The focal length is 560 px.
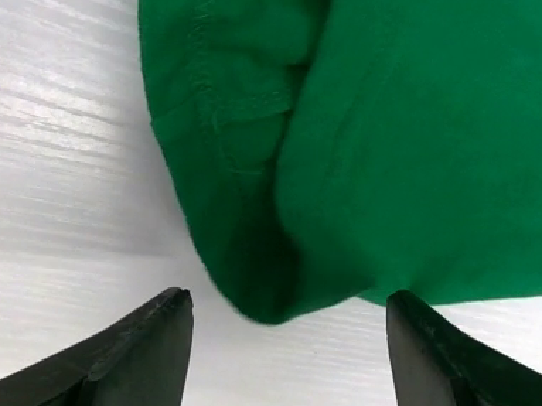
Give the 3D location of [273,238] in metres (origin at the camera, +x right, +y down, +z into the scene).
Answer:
(0.001, 0.010, 0.161)

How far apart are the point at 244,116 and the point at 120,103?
0.031 metres

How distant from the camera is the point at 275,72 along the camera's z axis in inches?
5.55

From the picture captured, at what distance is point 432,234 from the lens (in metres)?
0.154

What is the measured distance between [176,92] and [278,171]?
33 millimetres

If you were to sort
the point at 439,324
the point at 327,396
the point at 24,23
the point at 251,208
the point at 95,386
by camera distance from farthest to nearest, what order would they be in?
the point at 327,396, the point at 251,208, the point at 24,23, the point at 439,324, the point at 95,386

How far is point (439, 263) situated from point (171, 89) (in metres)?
0.089

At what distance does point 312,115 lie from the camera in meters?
0.143

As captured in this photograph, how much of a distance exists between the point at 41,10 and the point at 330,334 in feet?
0.397

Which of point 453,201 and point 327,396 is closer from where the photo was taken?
point 453,201

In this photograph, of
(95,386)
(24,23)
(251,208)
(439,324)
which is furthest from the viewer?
(251,208)

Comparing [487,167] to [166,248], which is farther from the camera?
[166,248]

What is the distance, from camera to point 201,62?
13.8cm

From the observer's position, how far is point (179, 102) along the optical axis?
14.1 cm

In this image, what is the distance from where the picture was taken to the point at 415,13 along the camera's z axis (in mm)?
127

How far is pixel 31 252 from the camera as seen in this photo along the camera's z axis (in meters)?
0.160

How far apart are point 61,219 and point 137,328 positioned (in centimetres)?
5.7

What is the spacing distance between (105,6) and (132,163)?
0.129ft

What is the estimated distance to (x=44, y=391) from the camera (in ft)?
0.270

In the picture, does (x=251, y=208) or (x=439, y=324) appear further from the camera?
(x=251, y=208)

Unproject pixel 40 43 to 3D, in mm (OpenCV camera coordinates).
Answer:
(-55, -38, 138)

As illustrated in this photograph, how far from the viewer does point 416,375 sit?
0.114 m

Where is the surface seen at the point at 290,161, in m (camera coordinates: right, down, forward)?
(0.005, -0.011, 0.149)
